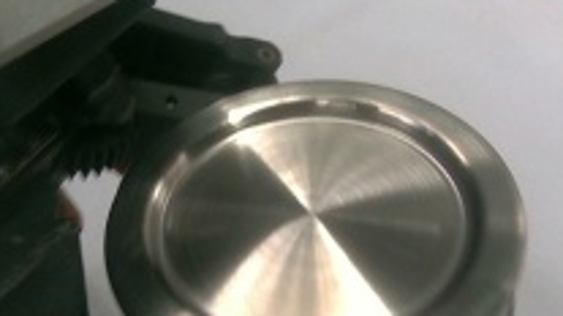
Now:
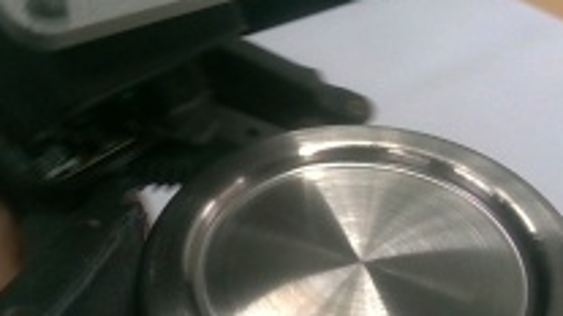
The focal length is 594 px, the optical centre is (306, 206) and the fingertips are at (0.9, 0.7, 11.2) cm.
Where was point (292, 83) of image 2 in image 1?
[201, 43]
